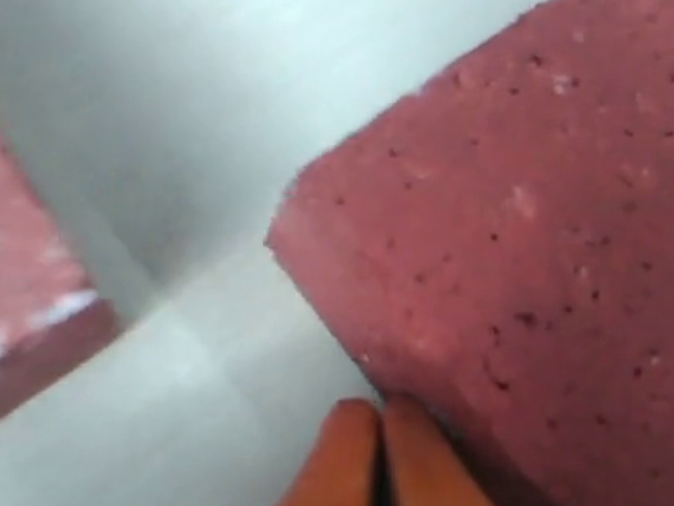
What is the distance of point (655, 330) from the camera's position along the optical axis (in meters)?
0.104

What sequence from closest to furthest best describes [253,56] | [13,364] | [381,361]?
[13,364] → [381,361] → [253,56]

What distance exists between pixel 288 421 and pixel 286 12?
0.250ft

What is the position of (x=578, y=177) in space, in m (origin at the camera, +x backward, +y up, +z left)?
(-0.107, 0.010, -0.033)

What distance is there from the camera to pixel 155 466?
137mm

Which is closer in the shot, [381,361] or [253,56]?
[381,361]

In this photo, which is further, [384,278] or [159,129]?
[159,129]

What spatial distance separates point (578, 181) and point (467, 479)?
43 mm

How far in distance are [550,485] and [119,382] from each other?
75 mm

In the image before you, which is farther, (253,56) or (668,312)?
(253,56)

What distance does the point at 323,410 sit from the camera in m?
0.144

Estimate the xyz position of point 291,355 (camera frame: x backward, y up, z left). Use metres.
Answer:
(-0.145, -0.018, 0.008)

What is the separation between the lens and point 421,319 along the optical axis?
10.1 centimetres

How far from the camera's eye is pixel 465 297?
0.334 ft

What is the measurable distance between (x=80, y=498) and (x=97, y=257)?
4.0 cm

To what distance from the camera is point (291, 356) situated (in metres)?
0.145

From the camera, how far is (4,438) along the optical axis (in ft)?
0.438

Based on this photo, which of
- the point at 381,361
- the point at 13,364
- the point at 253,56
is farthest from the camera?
the point at 253,56

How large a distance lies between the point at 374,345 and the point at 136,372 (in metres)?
0.044

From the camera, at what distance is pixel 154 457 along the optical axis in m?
0.137

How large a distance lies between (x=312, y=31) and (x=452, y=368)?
8.0 cm

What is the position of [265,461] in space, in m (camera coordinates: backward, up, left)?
(-0.141, -0.036, 0.012)

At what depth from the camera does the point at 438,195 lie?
0.104 m
